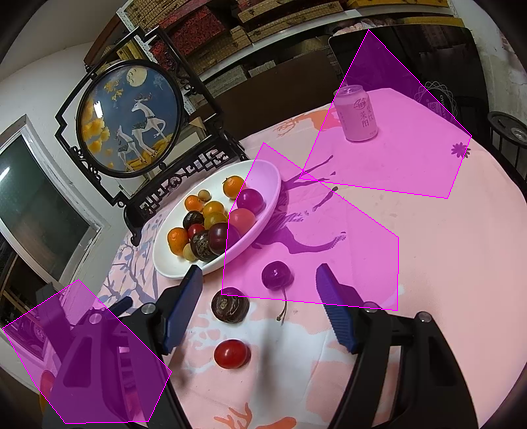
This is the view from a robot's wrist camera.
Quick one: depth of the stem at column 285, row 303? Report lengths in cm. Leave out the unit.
18.7
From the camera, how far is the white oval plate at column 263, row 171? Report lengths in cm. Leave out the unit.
34.3
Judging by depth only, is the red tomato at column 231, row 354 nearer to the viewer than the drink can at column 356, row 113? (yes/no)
yes
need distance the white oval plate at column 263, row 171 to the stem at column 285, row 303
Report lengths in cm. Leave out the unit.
22.6
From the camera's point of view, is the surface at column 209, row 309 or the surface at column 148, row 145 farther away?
surface at column 148, row 145
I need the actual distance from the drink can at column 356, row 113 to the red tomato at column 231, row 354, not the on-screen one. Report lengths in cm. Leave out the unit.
35.9
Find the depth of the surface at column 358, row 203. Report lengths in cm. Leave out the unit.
22.1
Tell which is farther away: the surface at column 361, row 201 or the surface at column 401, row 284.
surface at column 361, row 201
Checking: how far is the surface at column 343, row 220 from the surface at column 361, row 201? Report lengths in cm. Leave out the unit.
3.4
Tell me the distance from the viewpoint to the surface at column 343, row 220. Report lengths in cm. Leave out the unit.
21.8
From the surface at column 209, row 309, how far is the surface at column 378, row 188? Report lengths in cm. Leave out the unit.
25.5
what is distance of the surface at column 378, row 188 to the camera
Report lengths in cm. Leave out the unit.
21.7
